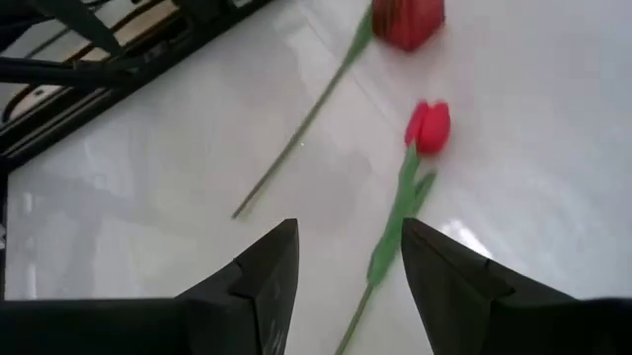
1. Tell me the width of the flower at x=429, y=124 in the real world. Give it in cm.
Approx. 3.2 cm
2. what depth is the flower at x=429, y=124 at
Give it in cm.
Approx. 24.6 cm
